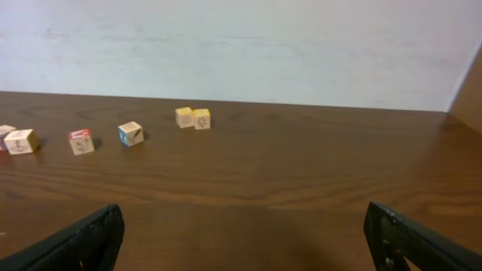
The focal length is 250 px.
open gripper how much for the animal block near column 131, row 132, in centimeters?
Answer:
about 4.1cm
